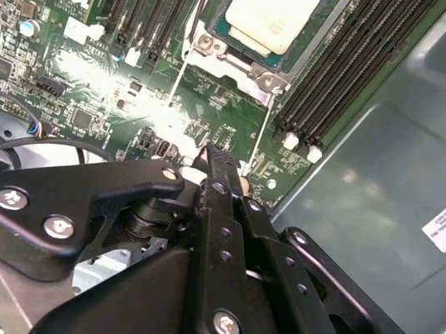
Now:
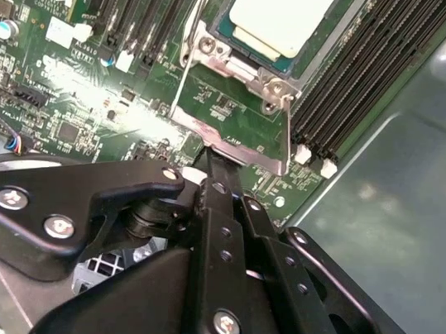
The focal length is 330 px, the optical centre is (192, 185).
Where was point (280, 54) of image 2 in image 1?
[271, 51]
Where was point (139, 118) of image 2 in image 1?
[145, 107]
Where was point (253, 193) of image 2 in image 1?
[248, 177]
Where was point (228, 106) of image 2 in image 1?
[225, 96]
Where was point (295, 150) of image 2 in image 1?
[285, 137]
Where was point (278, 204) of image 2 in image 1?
[270, 186]
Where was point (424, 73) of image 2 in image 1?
[402, 68]
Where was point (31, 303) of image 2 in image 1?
on the gripper
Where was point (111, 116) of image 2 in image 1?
[120, 104]
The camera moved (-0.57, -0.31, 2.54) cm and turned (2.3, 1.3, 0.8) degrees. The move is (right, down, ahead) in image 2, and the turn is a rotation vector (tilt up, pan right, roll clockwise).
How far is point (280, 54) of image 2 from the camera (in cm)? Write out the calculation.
Same point in image 1: (271, 51)
Lens distortion: small
Corrected for the turn = (271, 51) rotated by (-2.3, -1.3, -0.8) degrees = (260, 66)
Parallax in x = 260 - 280 = -20 px
Pixels from centre = 260 - 192 = 68 px
Depth = (focal length * move right - pixels from centre * move ahead) / parallax = (330 * (-0.57) - 68 * 2.54) / (-20) = (-188.1 - 172.72) / (-20) = -360.82 / (-20) = 18.0 cm
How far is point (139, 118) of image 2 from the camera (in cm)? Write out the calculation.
Same point in image 1: (145, 107)
Lens distortion: small
Corrected for the turn = (145, 107) rotated by (-2.3, -1.3, -0.8) degrees = (137, 121)
Parallax in y = 121 - 118 = 3 px, too small to triangulate
Estimated depth: about 20.0 cm
